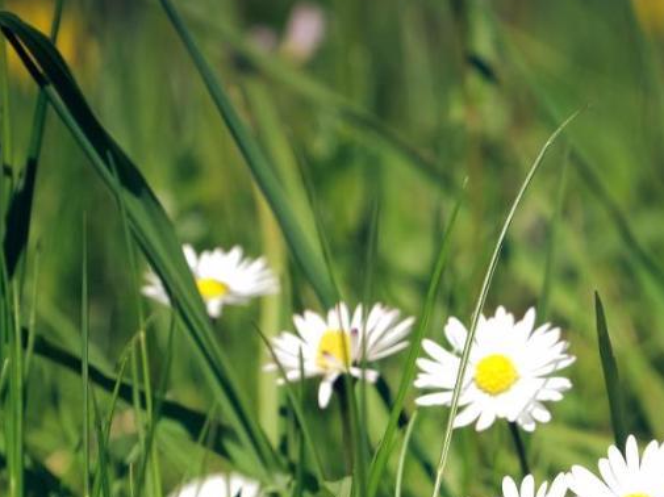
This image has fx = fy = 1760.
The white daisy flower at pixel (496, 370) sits 23.9 cm from the camera.
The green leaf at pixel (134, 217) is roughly 0.6 cm across.
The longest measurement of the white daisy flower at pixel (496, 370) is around 2.1 cm.
